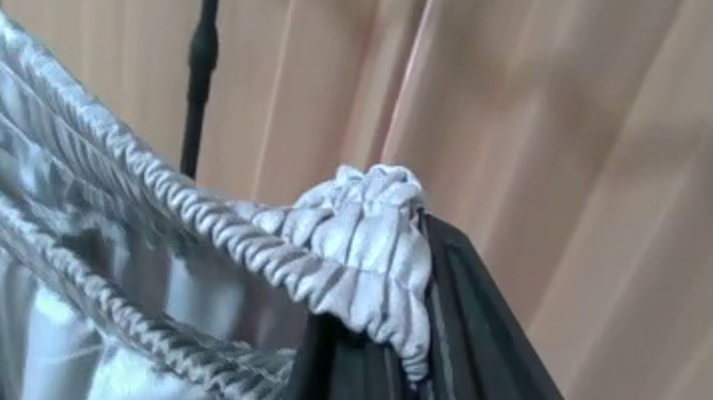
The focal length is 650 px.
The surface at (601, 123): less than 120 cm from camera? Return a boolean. True
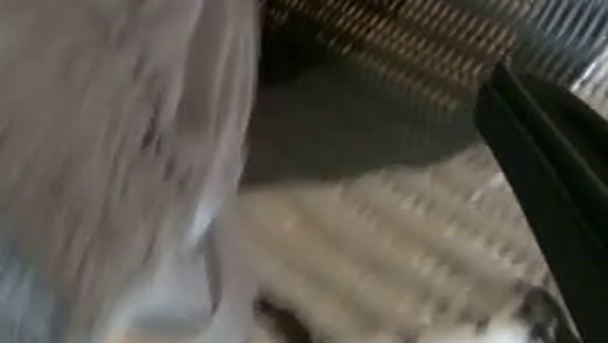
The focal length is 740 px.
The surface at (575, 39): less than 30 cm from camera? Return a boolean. False
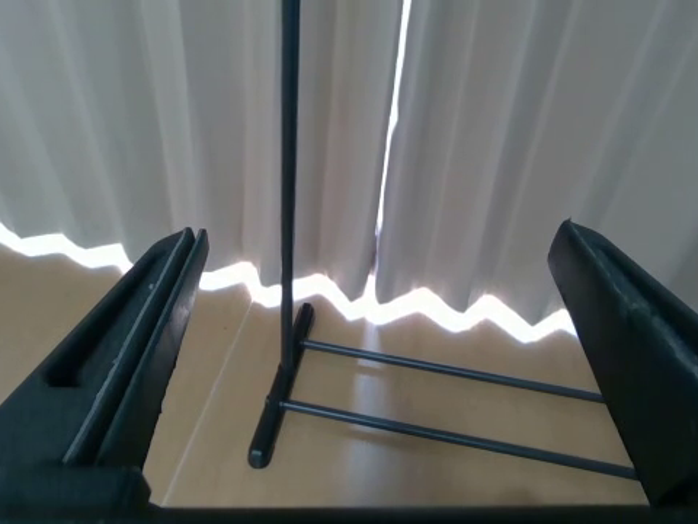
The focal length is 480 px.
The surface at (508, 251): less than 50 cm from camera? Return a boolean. False
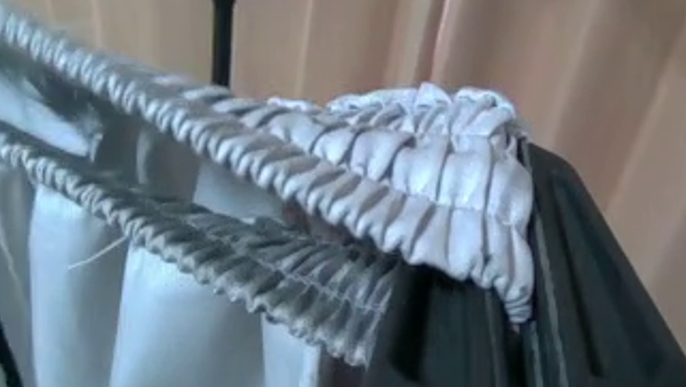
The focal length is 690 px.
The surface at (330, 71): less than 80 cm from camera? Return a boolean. False
